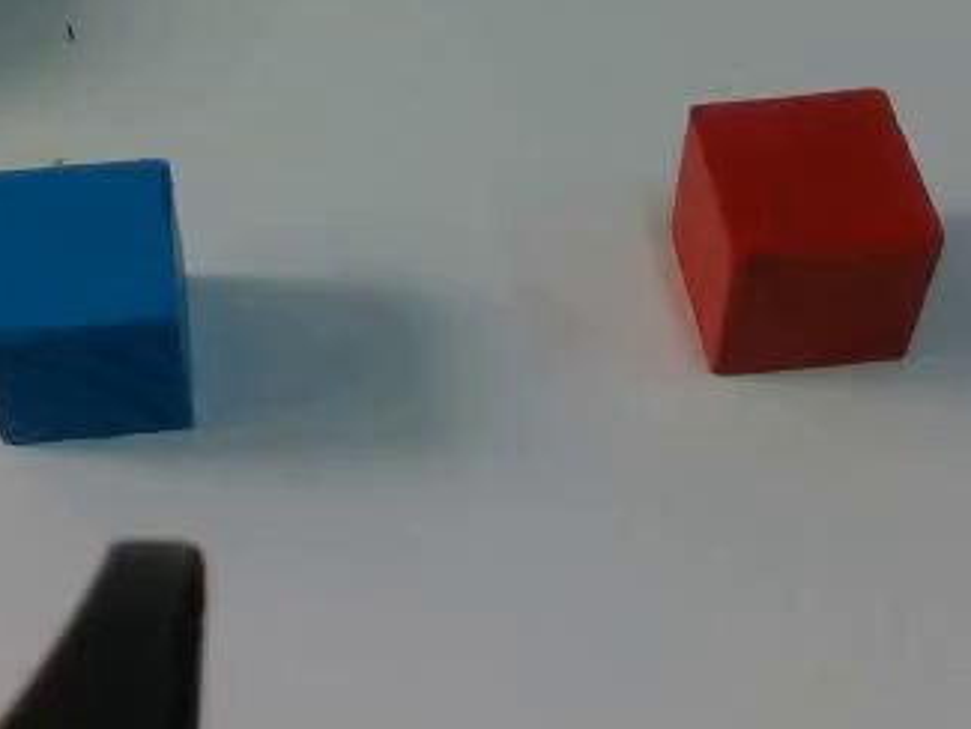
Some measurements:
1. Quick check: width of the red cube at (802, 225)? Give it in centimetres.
7.0
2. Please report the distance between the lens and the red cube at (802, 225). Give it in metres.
0.432
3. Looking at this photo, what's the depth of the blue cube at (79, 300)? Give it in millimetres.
435
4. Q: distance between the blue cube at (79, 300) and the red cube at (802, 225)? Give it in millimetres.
173
